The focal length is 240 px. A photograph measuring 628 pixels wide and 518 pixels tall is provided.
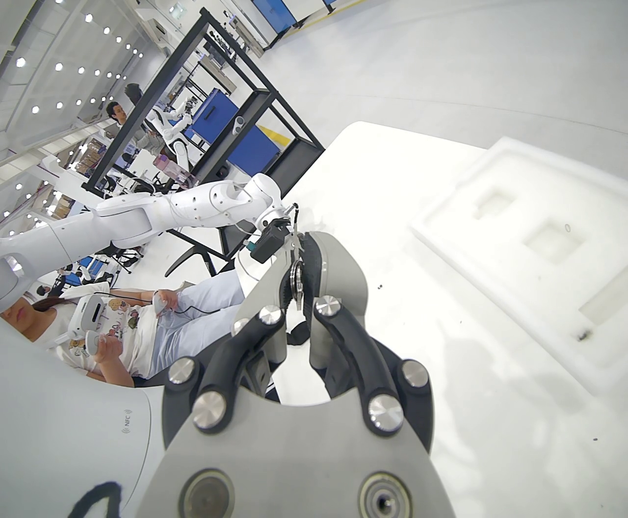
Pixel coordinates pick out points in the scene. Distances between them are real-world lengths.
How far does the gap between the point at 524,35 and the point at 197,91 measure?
4.441 metres

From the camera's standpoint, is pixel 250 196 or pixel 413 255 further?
pixel 250 196

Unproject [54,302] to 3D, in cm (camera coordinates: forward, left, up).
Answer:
(78.0, 89.5, -19.2)

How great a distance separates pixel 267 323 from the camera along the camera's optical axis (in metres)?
0.082

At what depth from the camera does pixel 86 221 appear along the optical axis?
1.579 ft

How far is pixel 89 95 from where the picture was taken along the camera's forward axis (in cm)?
476.7

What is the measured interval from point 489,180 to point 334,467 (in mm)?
438

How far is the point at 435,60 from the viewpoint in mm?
1574

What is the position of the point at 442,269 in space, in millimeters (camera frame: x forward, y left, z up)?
(374, -221, -34)

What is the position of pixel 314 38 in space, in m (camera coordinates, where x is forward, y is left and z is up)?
(3.780, -0.143, 3.520)

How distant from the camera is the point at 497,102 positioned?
1115mm

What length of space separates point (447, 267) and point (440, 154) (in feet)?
0.821

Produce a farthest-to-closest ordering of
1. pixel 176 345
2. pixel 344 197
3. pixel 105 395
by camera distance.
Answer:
1. pixel 176 345
2. pixel 344 197
3. pixel 105 395

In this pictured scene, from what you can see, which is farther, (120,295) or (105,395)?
(120,295)

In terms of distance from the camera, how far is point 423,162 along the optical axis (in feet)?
1.610

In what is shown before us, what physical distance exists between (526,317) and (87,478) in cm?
60.4

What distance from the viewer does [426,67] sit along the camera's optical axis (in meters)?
1.604

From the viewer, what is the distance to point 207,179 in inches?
41.99

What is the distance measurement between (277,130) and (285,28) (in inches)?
142.91

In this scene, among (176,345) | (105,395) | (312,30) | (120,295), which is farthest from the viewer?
(312,30)

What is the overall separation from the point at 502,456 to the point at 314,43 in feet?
16.284

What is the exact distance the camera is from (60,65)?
3.658m
